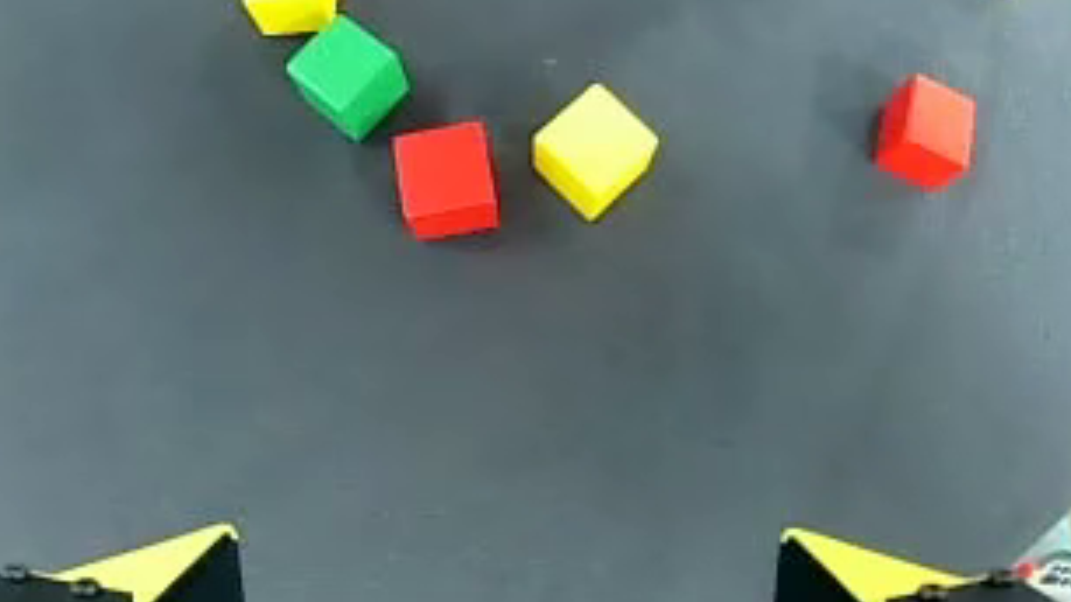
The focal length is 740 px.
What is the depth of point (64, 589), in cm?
7.3
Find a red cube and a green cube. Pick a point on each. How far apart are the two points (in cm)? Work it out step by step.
Red cube: pixel (446, 176), depth ≈ 24.0 cm
Green cube: pixel (344, 71), depth ≈ 25.0 cm
Difference across the image ≈ 5.4 cm
Depth difference = 25.0 - 24.0 = 1.0 cm
Distance = sqrt(difference across the image^2 + depth difference^2) = sqrt(5.4^2 + 1.0^2) = 5.5 cm
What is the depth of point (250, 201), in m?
0.27
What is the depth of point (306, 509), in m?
0.25
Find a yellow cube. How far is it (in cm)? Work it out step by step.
Position in the image: (593, 148)
Edges: (555, 186), (629, 112)
Span in pixels = sqrt((629 - 555)^2 + (186 - 112)^2) = 105 px
Real span ≈ 3.6 cm
Depth = focal length * real span / span in pixels = 740 * 3.6 / 105 = 25.4 cm
